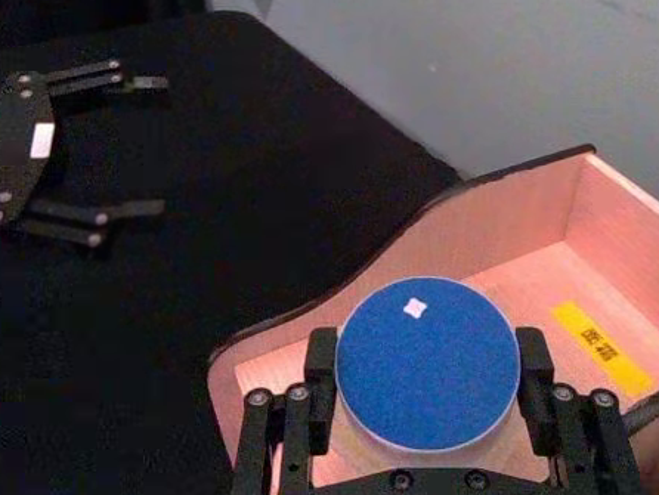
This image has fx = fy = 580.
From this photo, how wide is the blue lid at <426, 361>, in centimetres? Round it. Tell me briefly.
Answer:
From the image, the width of the blue lid at <426, 361> is estimated at 5 cm.
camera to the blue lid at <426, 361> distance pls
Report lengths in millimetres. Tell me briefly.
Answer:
Along the camera's viewing axis, the blue lid at <426, 361> is 147 mm out.
